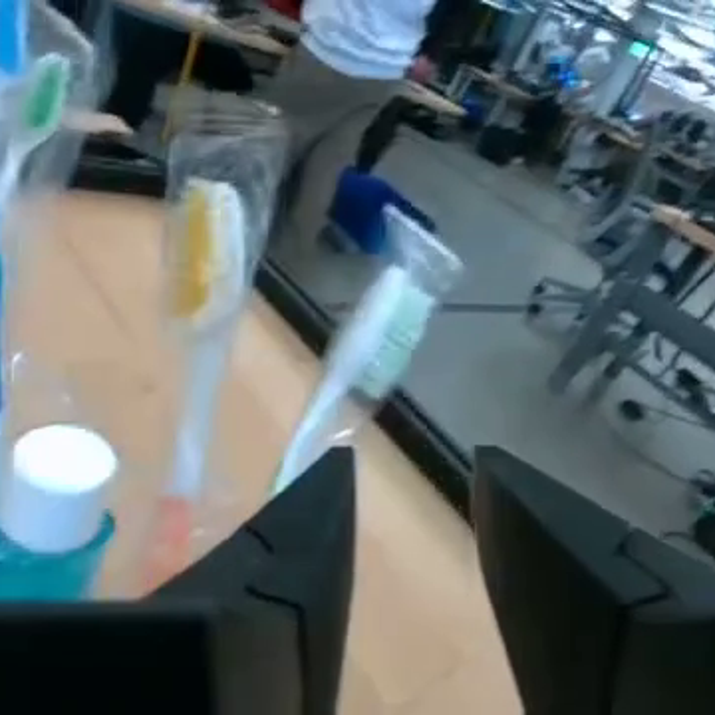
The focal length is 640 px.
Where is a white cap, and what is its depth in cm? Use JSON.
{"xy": [50, 515], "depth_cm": 14.4}
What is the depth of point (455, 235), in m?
3.894
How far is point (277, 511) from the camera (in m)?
0.078
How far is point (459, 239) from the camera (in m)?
3.895
